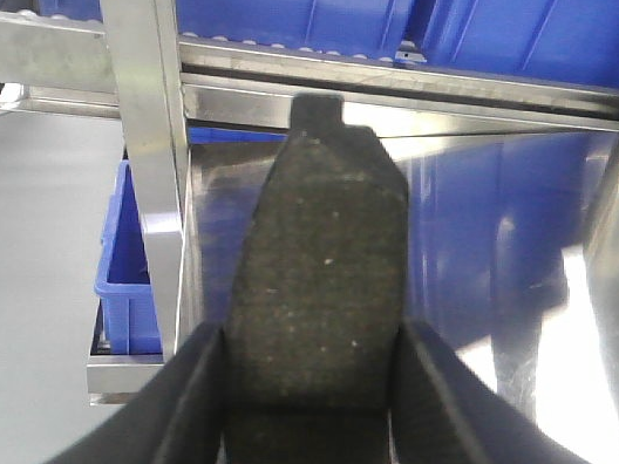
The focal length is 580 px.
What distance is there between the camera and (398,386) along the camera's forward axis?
0.113m

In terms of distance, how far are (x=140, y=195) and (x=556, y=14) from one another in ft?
1.775

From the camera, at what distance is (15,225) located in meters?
1.569

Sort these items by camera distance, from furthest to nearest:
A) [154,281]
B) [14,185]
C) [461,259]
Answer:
[14,185], [154,281], [461,259]

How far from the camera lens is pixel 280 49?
0.643 meters

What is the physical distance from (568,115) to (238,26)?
431 mm

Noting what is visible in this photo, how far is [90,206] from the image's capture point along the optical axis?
1626 mm

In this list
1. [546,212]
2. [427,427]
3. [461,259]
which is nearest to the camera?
[427,427]

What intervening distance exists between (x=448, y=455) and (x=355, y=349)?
0.105 ft

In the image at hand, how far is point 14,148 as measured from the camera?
1900 mm

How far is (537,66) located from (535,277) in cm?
36.9

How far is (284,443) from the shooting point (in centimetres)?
11.7

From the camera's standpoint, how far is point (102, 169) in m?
1.787

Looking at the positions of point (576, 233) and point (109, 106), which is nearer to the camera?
point (576, 233)

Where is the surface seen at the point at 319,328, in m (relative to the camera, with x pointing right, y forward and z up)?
(0.002, 0.110, -0.018)

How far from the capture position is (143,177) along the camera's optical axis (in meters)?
0.637

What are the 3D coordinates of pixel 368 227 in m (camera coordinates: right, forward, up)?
(0.011, 0.108, 0.001)

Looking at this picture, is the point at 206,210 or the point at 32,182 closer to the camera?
the point at 206,210

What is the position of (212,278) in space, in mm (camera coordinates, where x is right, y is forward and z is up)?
(-77, 463, -37)

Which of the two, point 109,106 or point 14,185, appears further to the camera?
point 14,185

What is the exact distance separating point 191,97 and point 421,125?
10.46 inches

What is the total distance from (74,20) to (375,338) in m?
0.617

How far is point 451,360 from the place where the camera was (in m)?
0.100
